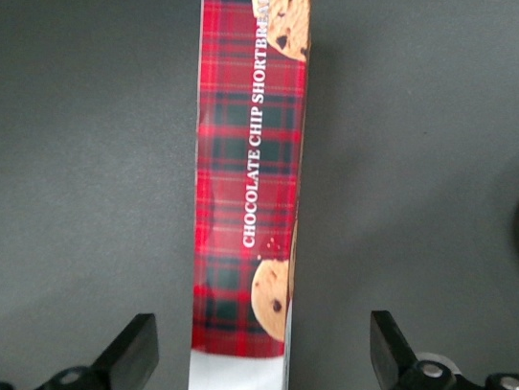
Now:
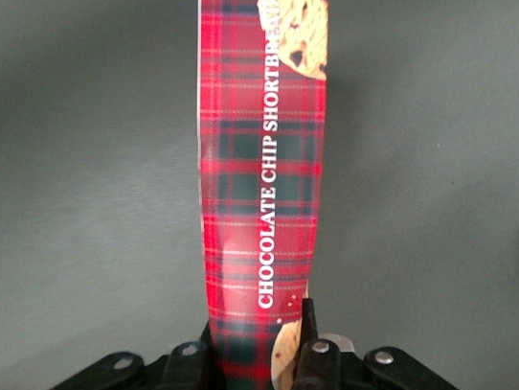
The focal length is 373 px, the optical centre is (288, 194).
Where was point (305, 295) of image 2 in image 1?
moved
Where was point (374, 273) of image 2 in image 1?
[345, 229]
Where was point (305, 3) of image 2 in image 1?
moved
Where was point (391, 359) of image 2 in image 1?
on the gripper
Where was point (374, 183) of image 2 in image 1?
[344, 134]
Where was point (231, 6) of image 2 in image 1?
moved
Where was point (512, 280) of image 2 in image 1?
[488, 234]
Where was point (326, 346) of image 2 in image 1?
on the gripper
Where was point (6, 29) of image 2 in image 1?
out of view
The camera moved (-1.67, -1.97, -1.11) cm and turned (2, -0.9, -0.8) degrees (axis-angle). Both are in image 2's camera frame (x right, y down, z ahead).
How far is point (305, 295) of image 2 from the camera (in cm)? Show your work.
In image 1: it moved, so can't triangulate
Depth by eye ≈ 12.8 cm
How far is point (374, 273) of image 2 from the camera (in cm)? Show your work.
In image 1: (345, 229)
Lens distortion: small
Corrected for the turn = (345, 229) rotated by (-2, 0.9, 0.8) degrees = (351, 243)
Shift in y = 243 − 273 = -30 px
Pixels from centre = 243 − 194 = 49 px
Depth = (focal length × move down − pixels from centre × move ahead) ÷ shift = (373 × (-1.97) − 49 × (-1.11)) ÷ (-30) = (-734.81 − (-54.39)) ÷ (-30) = -680.42 ÷ (-30) = 22.7 cm
